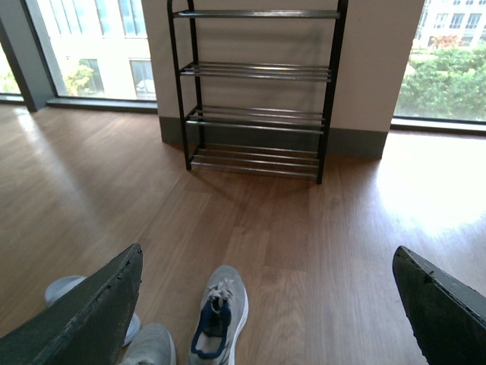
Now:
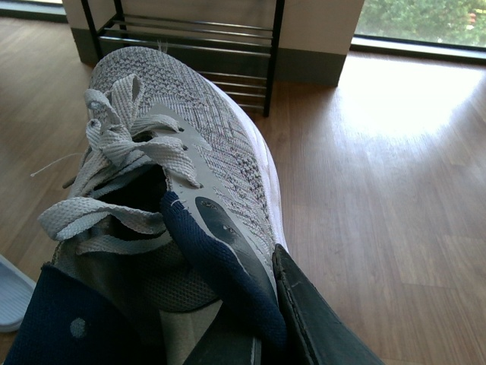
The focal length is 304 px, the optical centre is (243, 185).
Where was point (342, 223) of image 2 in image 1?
hidden
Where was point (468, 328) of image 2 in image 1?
out of view
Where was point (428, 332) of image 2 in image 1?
out of view
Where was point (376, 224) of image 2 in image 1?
hidden
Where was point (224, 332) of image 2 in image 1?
on the gripper
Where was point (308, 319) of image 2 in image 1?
on the gripper
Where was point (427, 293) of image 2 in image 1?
out of view
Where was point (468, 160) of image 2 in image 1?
out of view
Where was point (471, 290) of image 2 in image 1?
out of view
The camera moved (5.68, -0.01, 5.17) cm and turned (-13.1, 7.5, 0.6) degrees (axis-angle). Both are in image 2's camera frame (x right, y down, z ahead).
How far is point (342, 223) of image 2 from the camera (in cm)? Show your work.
Same point in image 1: hidden, so can't triangulate
Depth ≈ 69.9 cm
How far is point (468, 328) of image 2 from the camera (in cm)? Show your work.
Same point in image 1: out of view, so can't triangulate
Depth ≈ 55.7 cm
